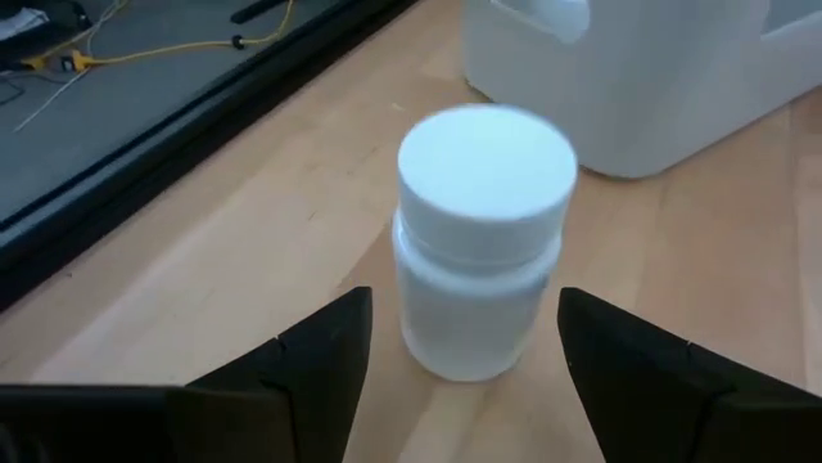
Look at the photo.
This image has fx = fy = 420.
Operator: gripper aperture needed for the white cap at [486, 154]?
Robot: 3.3 cm
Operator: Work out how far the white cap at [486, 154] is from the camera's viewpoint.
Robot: 8.1 cm
